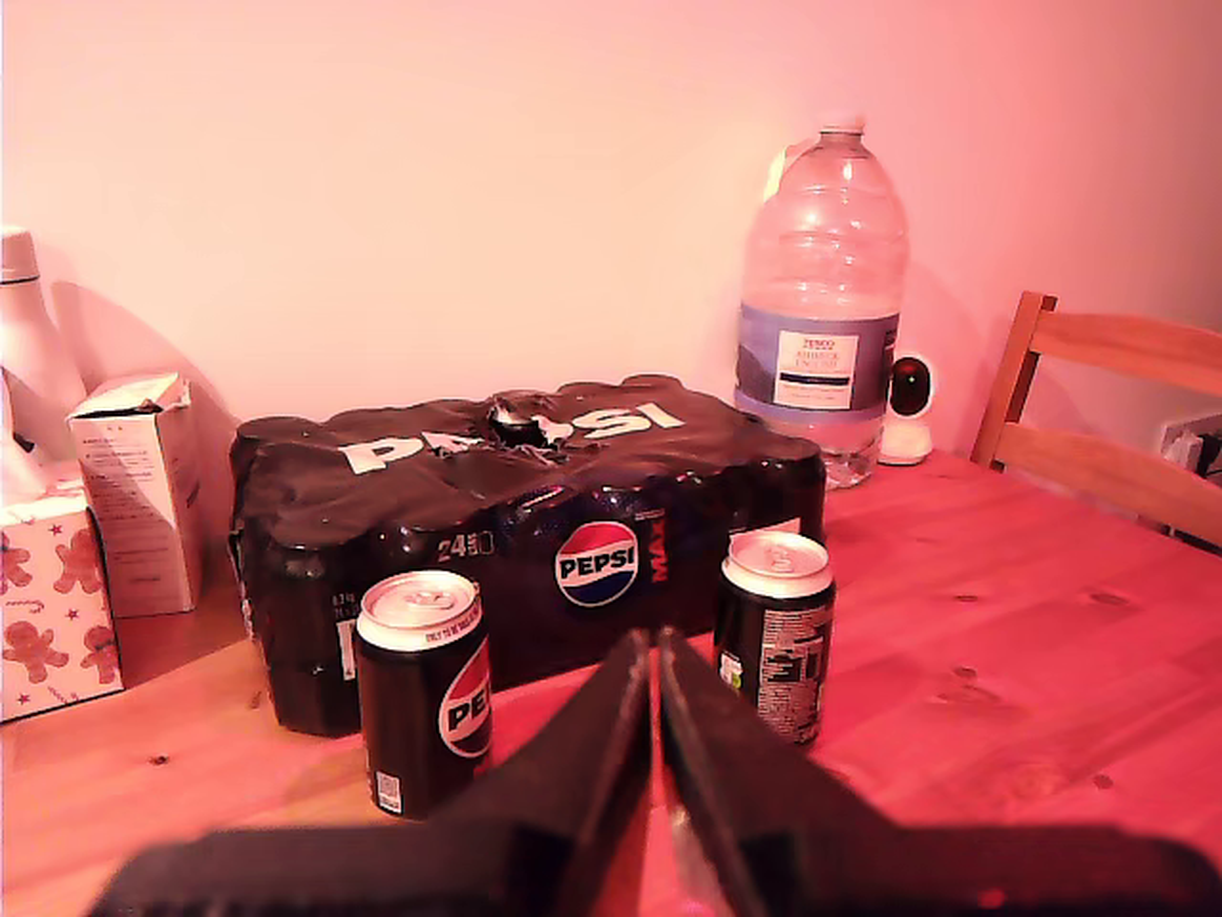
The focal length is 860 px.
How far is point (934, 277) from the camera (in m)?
0.89
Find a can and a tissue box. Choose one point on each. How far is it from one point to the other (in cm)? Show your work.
Can: at (422, 635), depth ≈ 37.5 cm
Tissue box: at (62, 654), depth ≈ 50.3 cm
Gap in the image plane ≈ 24.1 cm
Depth gap = 50.3 - 37.5 = 12.8 cm
Distance = √(gap in the image plane² + depth gap²) = √(24.1² + 12.8²) = 27.3 cm
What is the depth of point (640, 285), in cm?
76.8
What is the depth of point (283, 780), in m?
0.47
